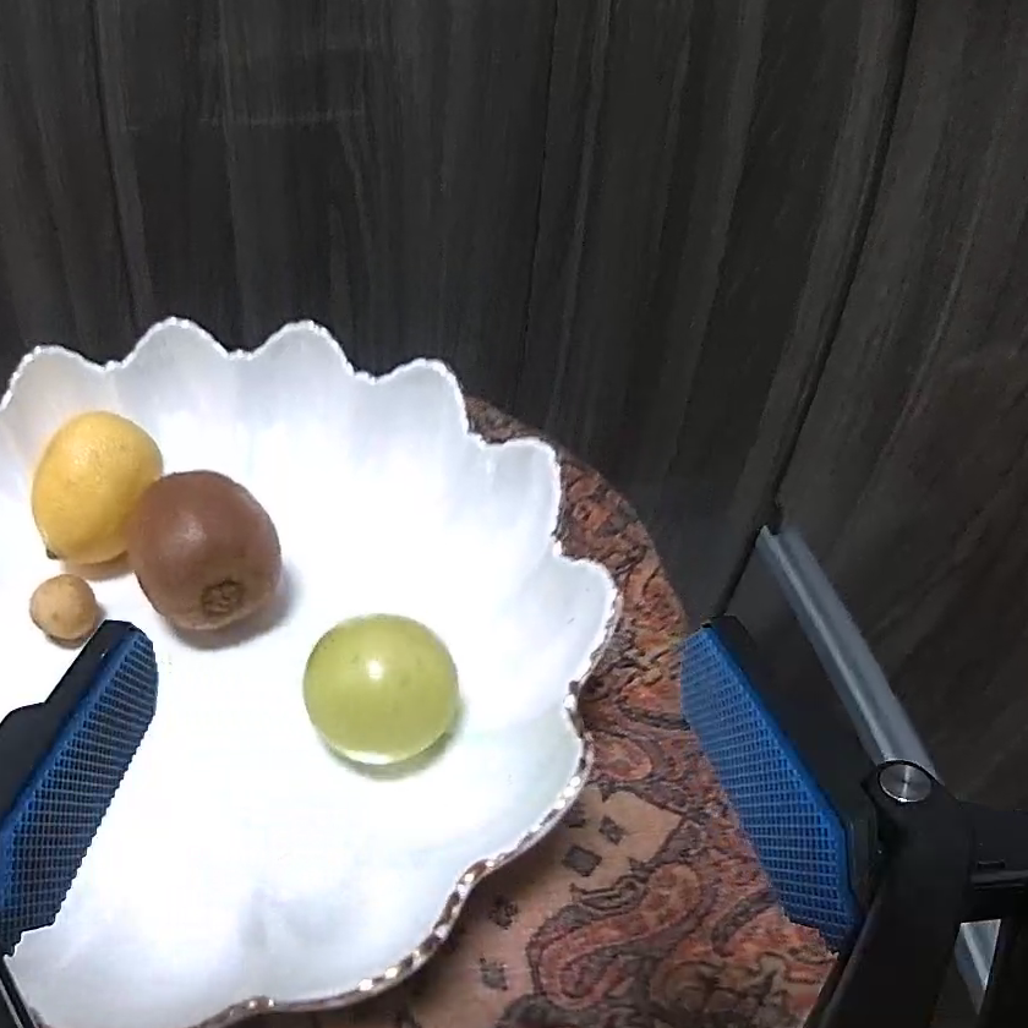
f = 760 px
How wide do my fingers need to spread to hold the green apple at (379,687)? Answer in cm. 4.7 cm
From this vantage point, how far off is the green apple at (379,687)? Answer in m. Roughly 0.212 m from the viewpoint.
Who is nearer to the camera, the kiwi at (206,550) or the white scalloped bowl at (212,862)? The white scalloped bowl is closest.
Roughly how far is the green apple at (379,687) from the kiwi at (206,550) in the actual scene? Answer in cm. Somewhere around 7.7 cm.
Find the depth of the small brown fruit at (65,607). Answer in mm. Its depth is about 250 mm.
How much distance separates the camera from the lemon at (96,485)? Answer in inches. It's 10.5 in away.
